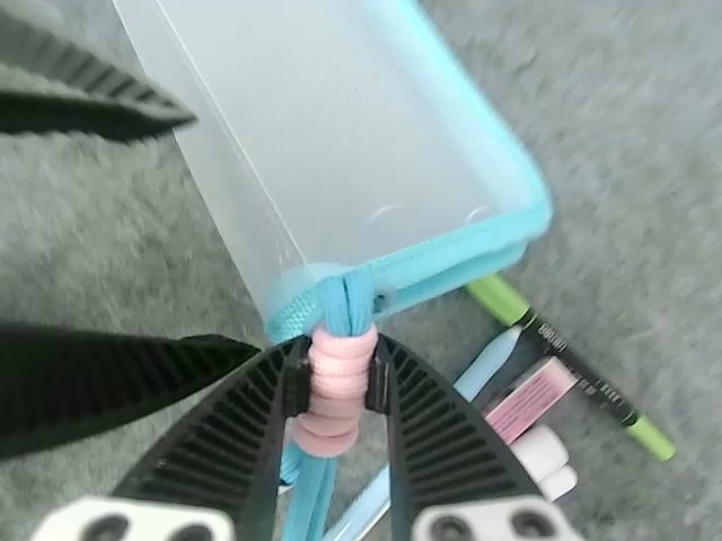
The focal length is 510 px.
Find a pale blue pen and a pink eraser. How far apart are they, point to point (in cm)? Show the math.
Pale blue pen: at (367, 510), depth ≈ 24.0 cm
Pink eraser: at (520, 410), depth ≈ 24.2 cm
Offset across the image ≈ 8.6 cm
Depth offset = 24.2 − 24.0 = 0.2 cm
Total distance = √(offset across the image² + depth offset²) = √(8.6² + 0.2²) = 8.6 cm
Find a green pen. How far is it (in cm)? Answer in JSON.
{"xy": [492, 290], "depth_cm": 24.6}
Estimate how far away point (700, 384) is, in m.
0.253
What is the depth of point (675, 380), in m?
0.254
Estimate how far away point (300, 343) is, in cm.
12.6
